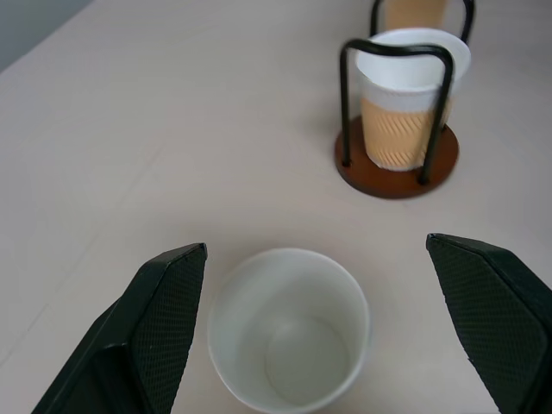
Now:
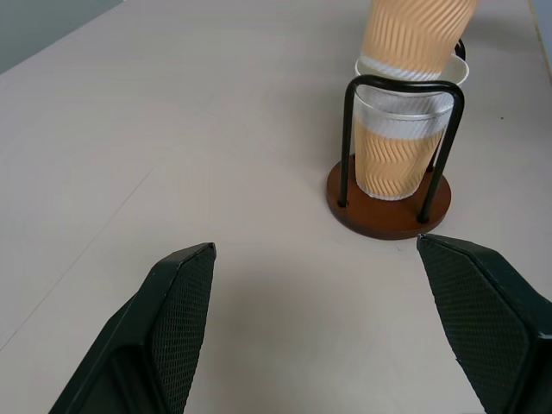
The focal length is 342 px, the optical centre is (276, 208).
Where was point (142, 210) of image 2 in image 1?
[161, 178]
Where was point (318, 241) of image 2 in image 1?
[325, 203]
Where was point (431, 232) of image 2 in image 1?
[438, 191]
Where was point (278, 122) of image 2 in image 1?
[288, 87]
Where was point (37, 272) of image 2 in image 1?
[71, 238]
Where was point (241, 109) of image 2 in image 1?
[252, 76]
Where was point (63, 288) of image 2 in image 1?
[94, 252]
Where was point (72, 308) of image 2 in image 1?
[103, 269]
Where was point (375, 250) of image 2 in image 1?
[381, 210]
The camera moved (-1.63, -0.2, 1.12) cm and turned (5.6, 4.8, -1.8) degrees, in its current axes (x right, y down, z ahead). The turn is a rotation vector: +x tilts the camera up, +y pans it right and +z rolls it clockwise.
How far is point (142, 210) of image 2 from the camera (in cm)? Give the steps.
In image 1: (161, 178)
Lens distortion: small
Without the rotation = (161, 178) rotated by (-5.6, -4.8, 1.8) degrees = (129, 207)
Shift in x = 129 - 142 = -13 px
Pixels from centre = 129 - 276 = -147 px
Depth = (focal length * move right - pixels from centre * move ahead) / shift = (342 * (-1.63) - (-147) * 1.12) / (-13) = (-557.46 - (-164.64)) / (-13) = -392.82 / (-13) = 30.2 cm
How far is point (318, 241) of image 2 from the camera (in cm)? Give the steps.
In image 1: (325, 203)
Lens distortion: small
Without the rotation = (325, 203) rotated by (-5.6, -4.8, 1.8) degrees = (296, 237)
Shift in x = 296 - 318 = -22 px
Pixels from centre = 296 - 276 = 20 px
Depth = (focal length * move right - pixels from centre * move ahead) / shift = (342 * (-1.63) - 20 * 1.12) / (-22) = (-557.46 - 22.4) / (-22) = -579.86 / (-22) = 26.4 cm
